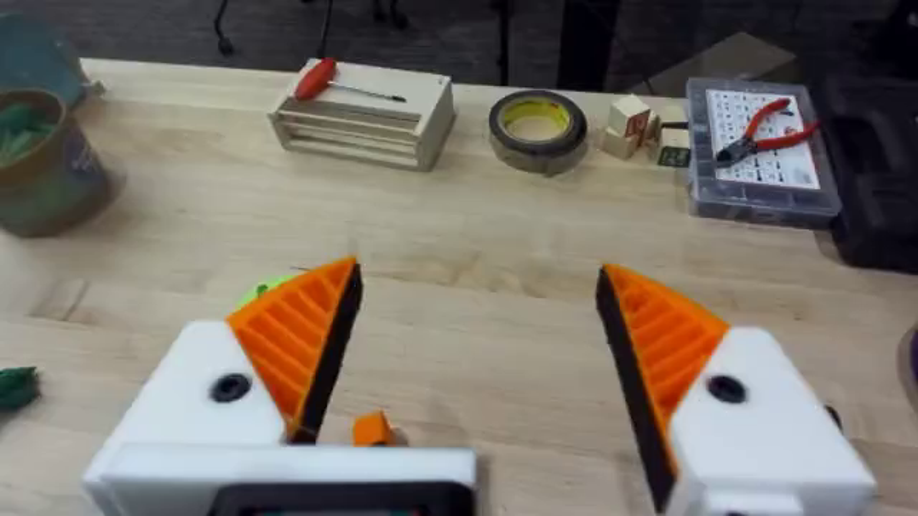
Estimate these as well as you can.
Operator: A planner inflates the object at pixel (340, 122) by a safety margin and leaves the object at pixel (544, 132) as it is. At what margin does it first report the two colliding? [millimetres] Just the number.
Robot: 41
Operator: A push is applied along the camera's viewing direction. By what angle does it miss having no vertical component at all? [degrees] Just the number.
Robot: 54
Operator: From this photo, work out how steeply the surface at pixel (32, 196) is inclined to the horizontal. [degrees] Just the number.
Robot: 86
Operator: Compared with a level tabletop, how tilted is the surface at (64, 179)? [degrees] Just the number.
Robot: 84
